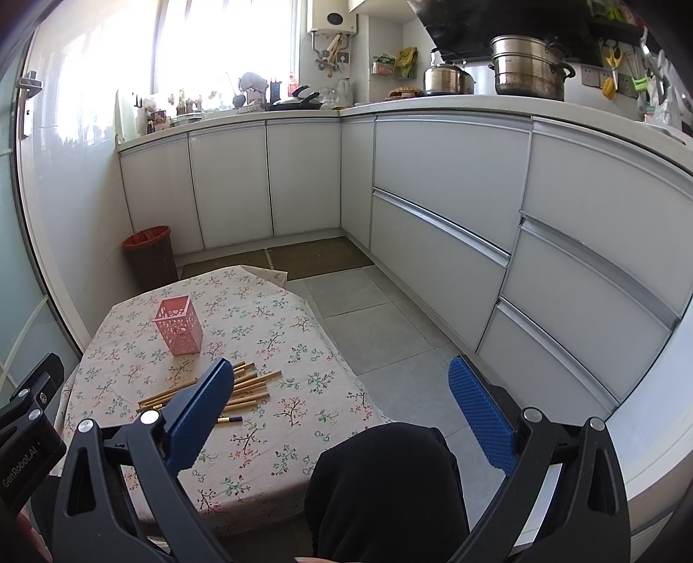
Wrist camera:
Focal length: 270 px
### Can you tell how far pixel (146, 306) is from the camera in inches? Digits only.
23.5

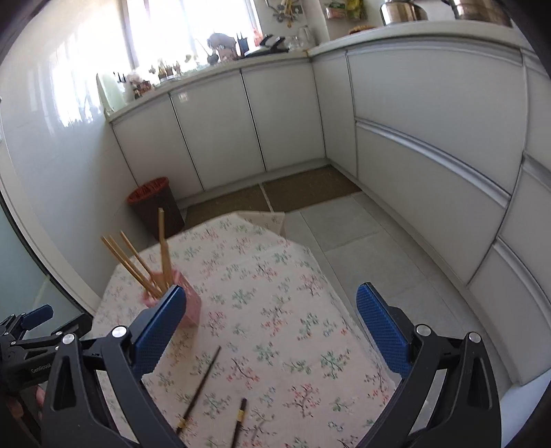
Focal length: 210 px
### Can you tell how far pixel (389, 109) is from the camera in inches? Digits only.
22.1

